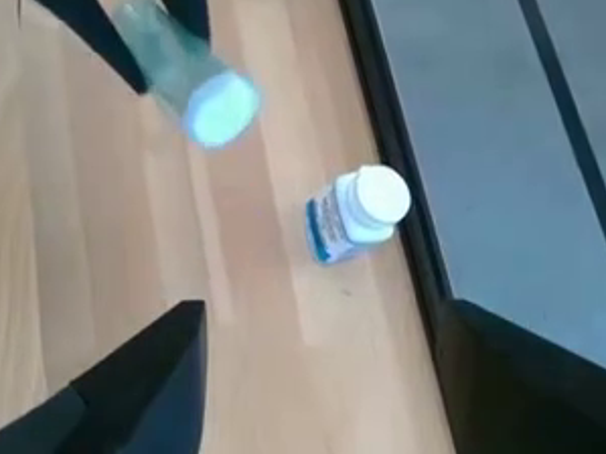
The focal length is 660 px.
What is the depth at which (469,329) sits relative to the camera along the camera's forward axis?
3.70 inches

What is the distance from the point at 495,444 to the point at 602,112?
2133 millimetres

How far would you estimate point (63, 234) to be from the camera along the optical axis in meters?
0.423

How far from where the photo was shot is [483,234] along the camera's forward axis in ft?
5.550

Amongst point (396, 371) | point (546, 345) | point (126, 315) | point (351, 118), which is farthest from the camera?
point (351, 118)

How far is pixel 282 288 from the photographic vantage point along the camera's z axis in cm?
47.5

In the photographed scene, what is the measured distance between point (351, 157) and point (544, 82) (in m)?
1.603

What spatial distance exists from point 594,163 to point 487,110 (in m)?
0.361

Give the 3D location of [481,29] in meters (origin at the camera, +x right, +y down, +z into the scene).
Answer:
(0.505, -0.565, 1.921)

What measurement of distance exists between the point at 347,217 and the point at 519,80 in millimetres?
1639

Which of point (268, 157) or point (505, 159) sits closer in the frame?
point (268, 157)

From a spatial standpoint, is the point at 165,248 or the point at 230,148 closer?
the point at 165,248

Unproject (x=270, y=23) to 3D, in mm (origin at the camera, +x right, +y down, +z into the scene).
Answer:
(-28, -168, 542)

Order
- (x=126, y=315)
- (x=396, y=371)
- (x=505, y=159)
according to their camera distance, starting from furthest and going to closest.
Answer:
(x=505, y=159), (x=396, y=371), (x=126, y=315)

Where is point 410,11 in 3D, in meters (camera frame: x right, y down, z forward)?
(0.292, -0.595, 1.839)

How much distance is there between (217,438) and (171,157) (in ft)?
0.645

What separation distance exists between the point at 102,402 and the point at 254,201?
1.379ft

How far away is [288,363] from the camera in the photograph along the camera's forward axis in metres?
0.459

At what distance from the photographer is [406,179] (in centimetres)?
52.8

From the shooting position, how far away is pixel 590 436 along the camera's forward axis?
0.066 metres

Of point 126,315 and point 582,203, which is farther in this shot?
point 582,203

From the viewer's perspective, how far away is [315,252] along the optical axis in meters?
0.486

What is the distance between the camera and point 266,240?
18.93 inches
